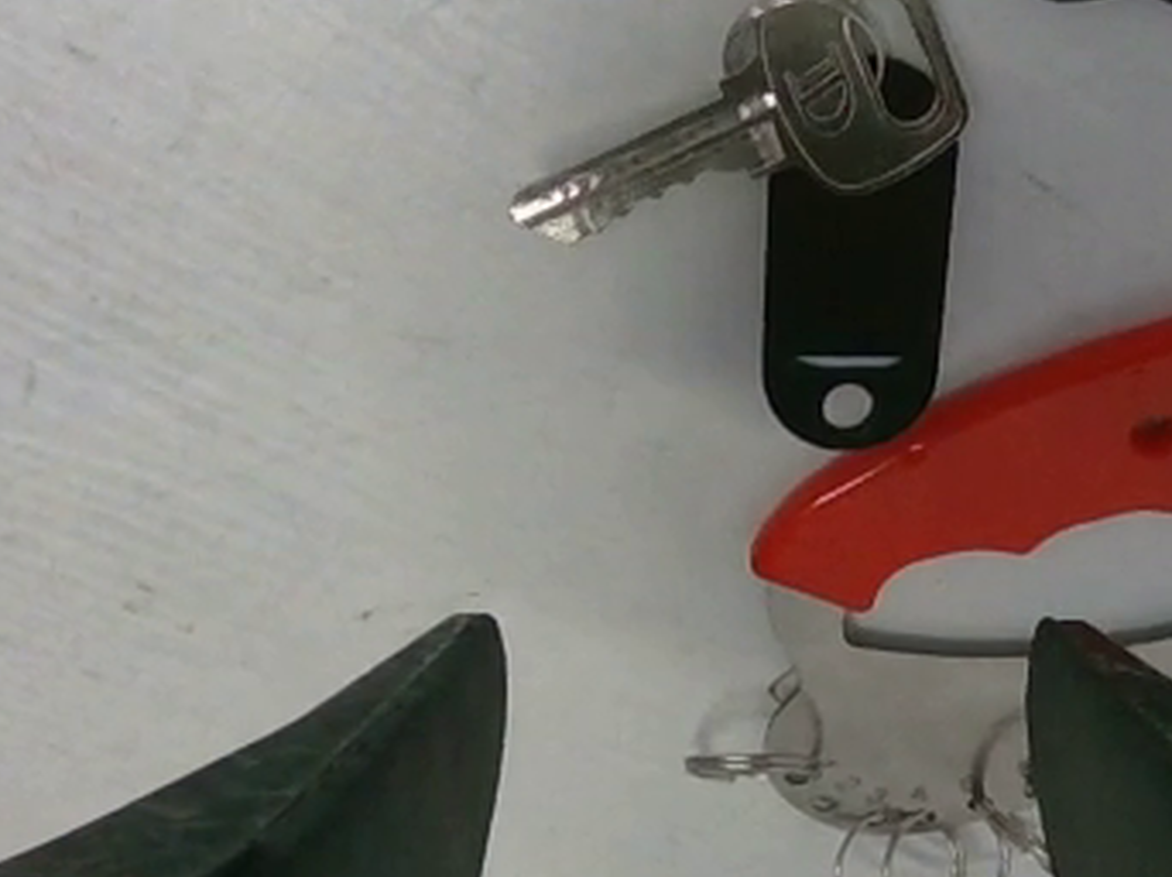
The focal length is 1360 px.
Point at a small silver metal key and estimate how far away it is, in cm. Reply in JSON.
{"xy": [800, 101], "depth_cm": 15.2}
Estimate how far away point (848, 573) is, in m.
0.199
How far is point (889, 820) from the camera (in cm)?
24.1
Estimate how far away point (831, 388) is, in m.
0.170
